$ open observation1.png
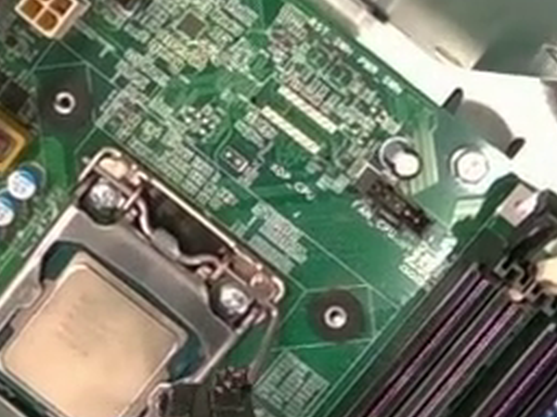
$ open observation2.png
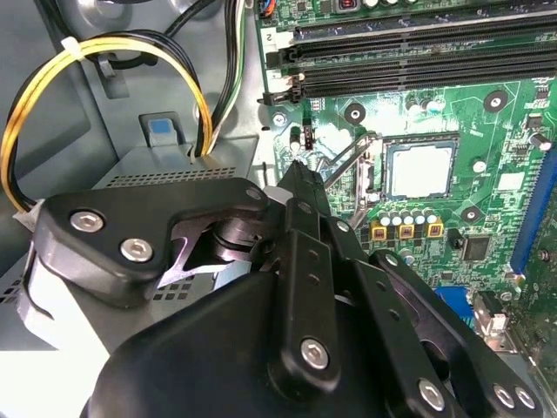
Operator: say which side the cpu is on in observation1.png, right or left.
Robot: Left.
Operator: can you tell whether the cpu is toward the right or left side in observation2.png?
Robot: Right.
